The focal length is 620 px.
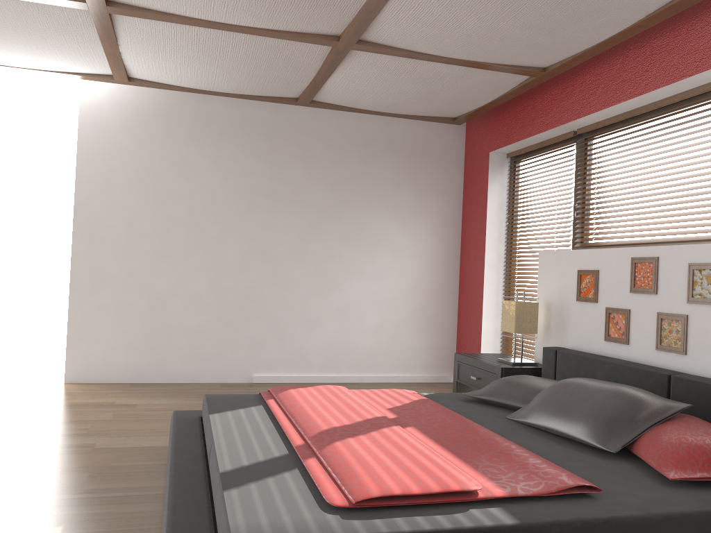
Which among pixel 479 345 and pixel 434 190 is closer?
pixel 479 345

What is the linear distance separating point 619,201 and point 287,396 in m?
2.59

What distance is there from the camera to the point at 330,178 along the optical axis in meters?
5.52

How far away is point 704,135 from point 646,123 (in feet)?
1.51

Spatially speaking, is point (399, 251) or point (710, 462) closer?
point (710, 462)

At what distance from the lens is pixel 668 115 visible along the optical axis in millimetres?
3641

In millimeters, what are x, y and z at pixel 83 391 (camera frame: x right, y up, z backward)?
(-2055, -942, -4656)

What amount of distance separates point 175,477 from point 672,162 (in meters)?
3.15

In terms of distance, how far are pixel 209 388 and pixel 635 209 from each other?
341 centimetres

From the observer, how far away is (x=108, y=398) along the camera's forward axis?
14.6 ft

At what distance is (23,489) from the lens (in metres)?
2.60

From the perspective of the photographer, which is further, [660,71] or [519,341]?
[519,341]

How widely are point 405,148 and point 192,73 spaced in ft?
7.02

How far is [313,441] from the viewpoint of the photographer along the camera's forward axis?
2.28 m

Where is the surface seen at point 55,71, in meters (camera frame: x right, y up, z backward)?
(-2.21, 1.44, -4.54)

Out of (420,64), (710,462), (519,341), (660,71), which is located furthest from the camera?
(519,341)

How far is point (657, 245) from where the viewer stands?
3642 mm

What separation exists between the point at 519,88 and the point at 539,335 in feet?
5.80

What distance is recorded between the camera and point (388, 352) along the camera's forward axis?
566cm

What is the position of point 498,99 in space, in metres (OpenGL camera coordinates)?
(1.09, 1.27, -4.70)

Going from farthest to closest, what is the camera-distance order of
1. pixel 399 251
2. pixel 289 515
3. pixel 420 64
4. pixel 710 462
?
1. pixel 399 251
2. pixel 420 64
3. pixel 710 462
4. pixel 289 515

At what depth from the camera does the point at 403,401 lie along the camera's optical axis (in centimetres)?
313

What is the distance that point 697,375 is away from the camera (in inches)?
118
